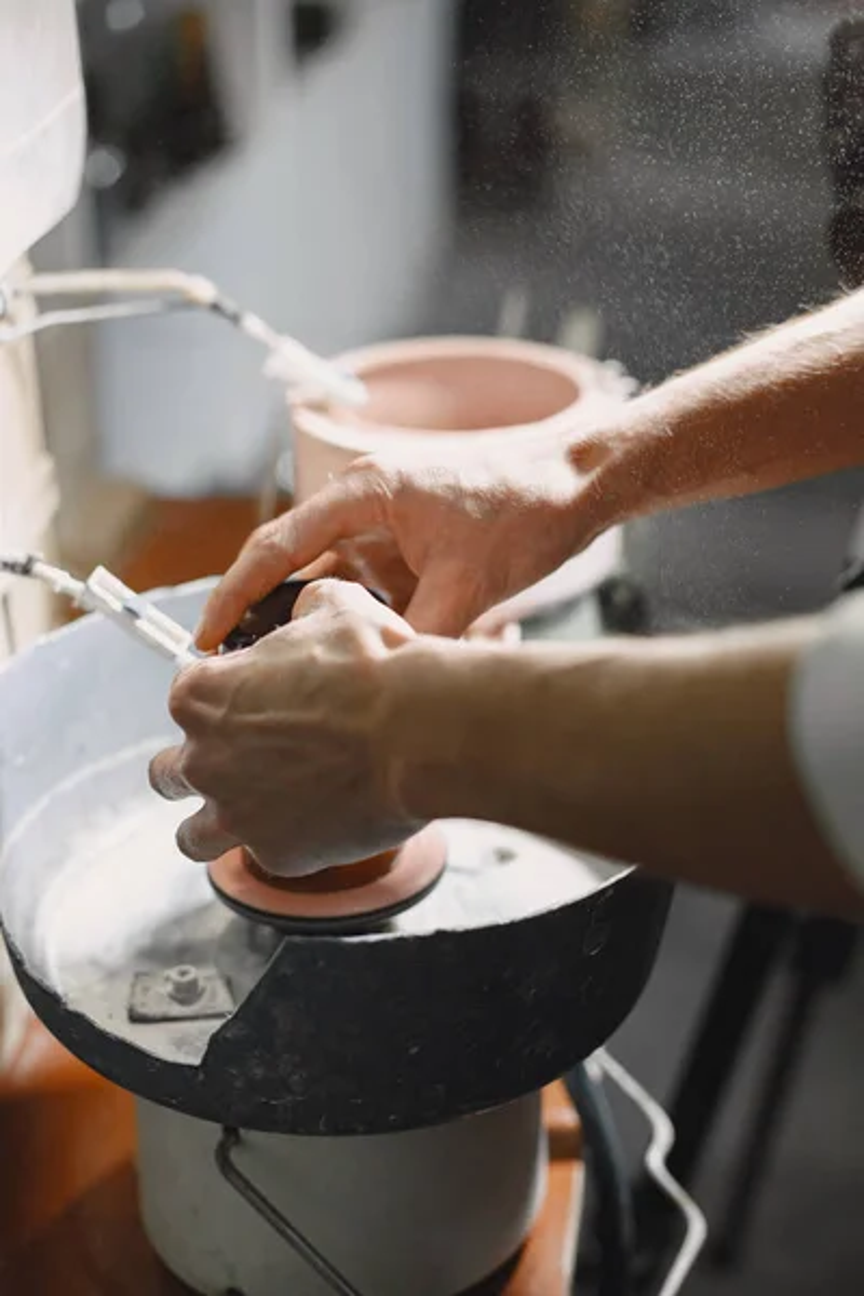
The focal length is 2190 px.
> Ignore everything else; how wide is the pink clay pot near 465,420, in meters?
About 0.140 m
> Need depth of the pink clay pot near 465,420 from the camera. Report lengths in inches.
About 40.2 in
